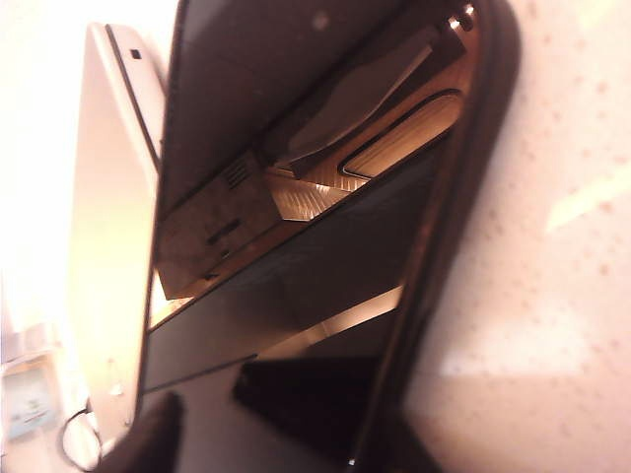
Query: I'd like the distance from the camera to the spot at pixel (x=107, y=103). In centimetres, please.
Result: Depth: 16.3 centimetres.
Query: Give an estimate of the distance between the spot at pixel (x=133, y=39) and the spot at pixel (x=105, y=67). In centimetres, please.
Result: 1.7 centimetres or so.
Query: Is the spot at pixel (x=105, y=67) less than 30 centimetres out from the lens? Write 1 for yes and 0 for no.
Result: 1
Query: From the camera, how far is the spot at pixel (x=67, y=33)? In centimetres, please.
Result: The camera is 24.7 centimetres from the spot at pixel (x=67, y=33).
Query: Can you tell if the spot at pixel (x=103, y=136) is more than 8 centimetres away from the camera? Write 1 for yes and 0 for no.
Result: 1
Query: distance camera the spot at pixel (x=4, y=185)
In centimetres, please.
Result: It's roughly 47.1 centimetres from the lens.
